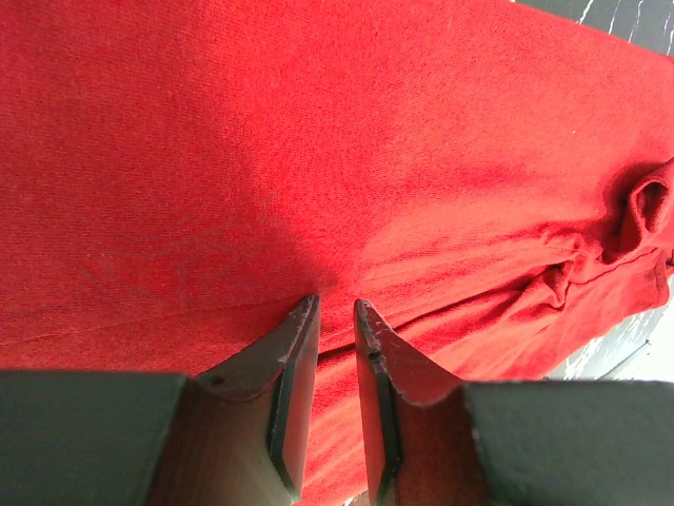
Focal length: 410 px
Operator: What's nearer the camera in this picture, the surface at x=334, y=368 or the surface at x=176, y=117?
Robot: the surface at x=176, y=117
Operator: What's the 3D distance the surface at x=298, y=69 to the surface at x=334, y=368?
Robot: 0.111 m
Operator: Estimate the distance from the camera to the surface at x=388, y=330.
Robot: 0.110 m
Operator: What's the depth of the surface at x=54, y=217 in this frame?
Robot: 0.088 m
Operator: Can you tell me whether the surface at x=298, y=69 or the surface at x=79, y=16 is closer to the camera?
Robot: the surface at x=79, y=16
